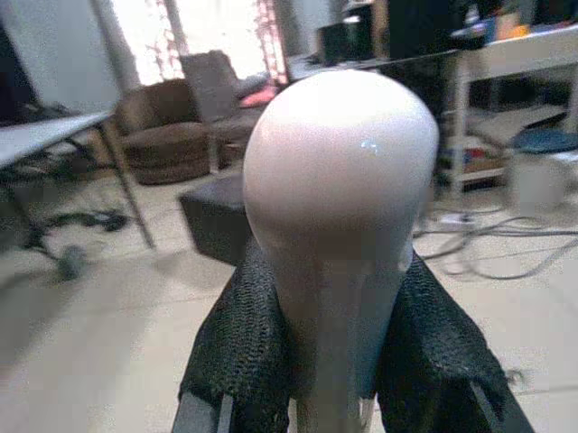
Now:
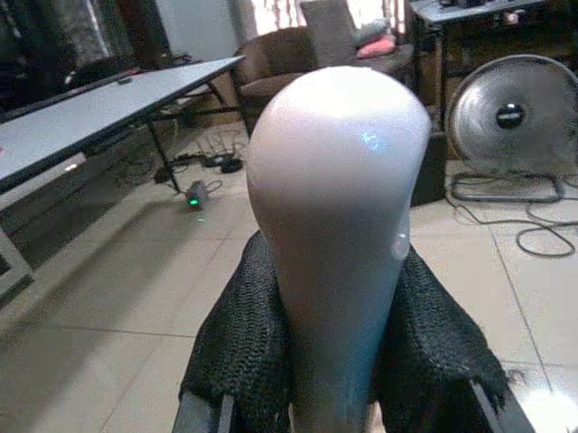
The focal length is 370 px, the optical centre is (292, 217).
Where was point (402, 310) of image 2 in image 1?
on the gripper
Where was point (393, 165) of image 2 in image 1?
moved
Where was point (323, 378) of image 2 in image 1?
on the gripper
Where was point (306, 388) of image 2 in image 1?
on the gripper
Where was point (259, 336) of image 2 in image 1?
on the gripper
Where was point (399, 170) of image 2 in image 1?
moved
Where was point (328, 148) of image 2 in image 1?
moved
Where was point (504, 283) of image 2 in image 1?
hidden
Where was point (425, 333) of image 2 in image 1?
on the gripper
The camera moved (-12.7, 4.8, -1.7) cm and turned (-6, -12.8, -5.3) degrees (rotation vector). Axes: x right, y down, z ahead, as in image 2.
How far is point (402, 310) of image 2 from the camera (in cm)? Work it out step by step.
In image 1: it moves with the camera, so can't triangulate
Depth by eye ~ 6.4 cm
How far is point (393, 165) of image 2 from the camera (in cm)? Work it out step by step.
In image 1: it moved, so can't triangulate
Depth by eye ~ 5.7 cm
